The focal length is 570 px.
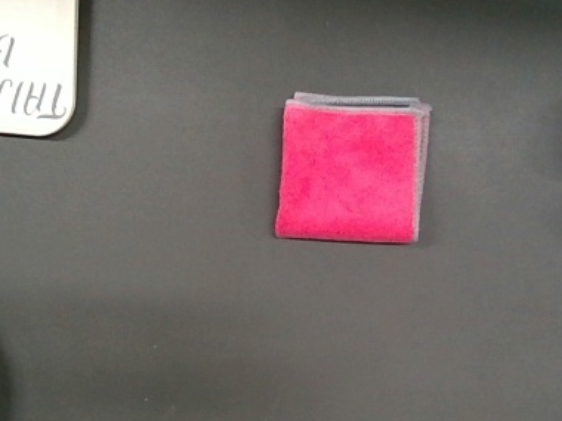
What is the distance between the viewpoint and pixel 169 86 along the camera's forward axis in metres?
0.511

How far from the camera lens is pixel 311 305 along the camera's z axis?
50.6 centimetres

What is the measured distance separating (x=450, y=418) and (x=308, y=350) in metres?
0.142

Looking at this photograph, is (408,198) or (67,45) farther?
(67,45)

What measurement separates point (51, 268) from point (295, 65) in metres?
0.287

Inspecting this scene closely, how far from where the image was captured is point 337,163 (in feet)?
1.584

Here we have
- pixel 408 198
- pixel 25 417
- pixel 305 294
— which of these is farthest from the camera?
pixel 25 417

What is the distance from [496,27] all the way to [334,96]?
14.3cm

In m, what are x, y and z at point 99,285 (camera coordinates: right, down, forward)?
(-0.166, 0.070, 0.527)

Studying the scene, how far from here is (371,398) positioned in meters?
0.503

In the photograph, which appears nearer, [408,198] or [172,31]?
[408,198]

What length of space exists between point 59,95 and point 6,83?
0.050 m

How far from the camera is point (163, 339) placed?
1.715 ft

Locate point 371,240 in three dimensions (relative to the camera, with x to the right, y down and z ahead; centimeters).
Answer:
(7.7, 2.6, 48.2)

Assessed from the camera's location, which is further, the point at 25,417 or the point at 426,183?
the point at 25,417

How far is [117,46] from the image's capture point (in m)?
0.514

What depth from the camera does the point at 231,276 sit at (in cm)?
51.3

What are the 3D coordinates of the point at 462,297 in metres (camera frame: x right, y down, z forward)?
(0.158, 0.076, 0.491)

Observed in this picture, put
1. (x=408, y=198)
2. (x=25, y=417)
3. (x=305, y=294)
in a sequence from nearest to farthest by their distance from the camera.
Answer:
(x=408, y=198) → (x=305, y=294) → (x=25, y=417)

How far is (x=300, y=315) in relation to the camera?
0.507 m

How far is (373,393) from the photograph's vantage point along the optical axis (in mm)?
503

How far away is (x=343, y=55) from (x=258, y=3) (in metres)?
0.084

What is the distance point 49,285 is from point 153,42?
9.44 inches
